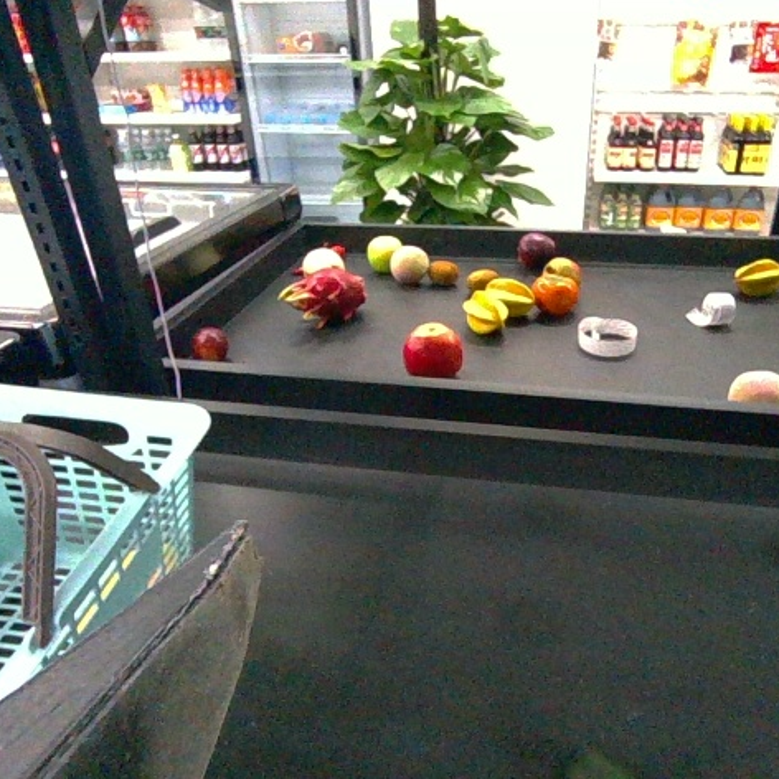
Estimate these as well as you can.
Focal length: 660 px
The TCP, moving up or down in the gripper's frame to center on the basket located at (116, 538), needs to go 0.250 m down.
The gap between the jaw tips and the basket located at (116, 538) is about 0.444 m.
